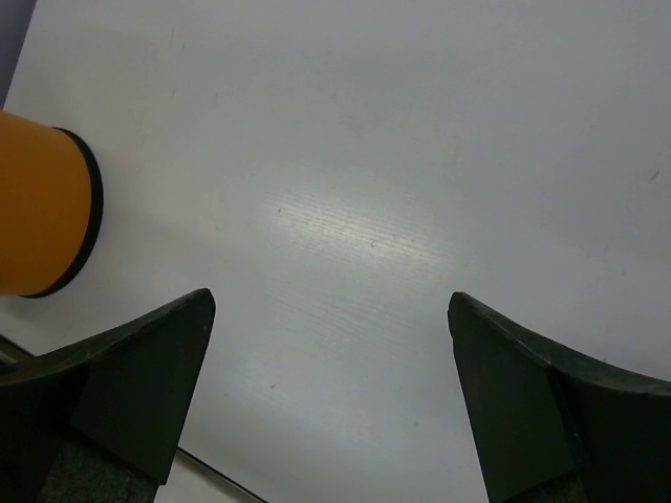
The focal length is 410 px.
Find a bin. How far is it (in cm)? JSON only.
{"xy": [38, 204], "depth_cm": 43.8}
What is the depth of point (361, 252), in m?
0.391
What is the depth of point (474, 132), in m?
0.364
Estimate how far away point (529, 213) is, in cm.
34.3
